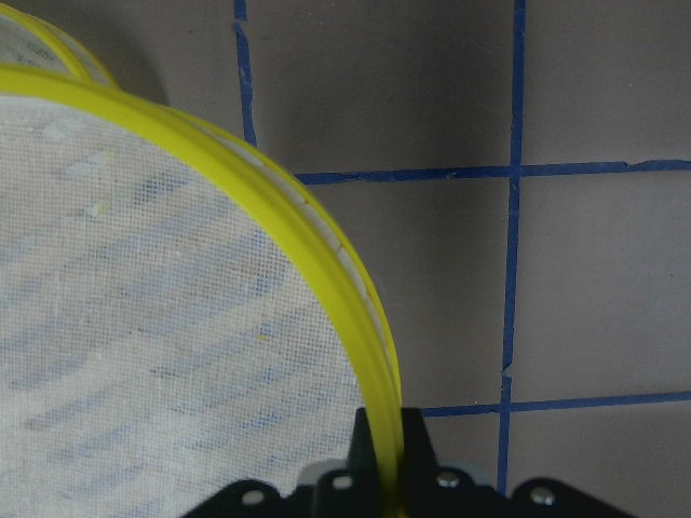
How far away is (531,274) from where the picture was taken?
18.95 inches

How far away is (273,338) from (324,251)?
45mm

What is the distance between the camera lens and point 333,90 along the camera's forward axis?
437mm

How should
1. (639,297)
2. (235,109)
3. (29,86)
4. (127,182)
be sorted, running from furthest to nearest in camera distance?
(639,297), (235,109), (127,182), (29,86)

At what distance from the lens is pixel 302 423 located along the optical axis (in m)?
0.162

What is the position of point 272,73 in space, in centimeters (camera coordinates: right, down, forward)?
(-6.5, -15.9, 43.2)

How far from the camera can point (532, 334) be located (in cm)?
49.5

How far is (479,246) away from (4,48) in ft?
1.417

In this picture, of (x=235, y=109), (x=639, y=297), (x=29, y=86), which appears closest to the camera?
(x=29, y=86)

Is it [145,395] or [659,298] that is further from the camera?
[659,298]

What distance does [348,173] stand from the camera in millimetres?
453

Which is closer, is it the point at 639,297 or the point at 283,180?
the point at 283,180

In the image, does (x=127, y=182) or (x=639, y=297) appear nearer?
(x=127, y=182)

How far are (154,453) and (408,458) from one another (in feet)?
0.299

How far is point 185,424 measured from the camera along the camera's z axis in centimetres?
16.6

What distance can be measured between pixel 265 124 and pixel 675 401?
49.8cm

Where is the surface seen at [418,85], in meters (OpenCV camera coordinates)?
(0.062, -0.152, 0.439)

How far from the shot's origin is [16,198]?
0.155 metres

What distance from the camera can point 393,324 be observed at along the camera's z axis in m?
0.486

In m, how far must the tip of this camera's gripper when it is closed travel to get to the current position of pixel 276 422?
0.035

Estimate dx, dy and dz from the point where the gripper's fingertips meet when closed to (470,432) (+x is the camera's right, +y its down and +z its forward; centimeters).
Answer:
(11.4, 12.0, 35.5)

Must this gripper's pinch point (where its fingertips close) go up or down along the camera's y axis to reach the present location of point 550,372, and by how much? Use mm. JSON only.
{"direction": "down", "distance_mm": 57}

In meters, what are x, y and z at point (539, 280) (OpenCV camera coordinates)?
(0.184, 0.020, 0.483)

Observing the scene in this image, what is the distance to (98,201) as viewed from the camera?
0.507 feet

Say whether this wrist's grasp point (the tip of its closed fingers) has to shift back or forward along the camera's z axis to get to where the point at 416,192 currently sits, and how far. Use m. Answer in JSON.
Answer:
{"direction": "forward", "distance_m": 0.299}

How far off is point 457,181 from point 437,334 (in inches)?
5.82

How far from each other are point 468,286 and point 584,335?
5.13 inches
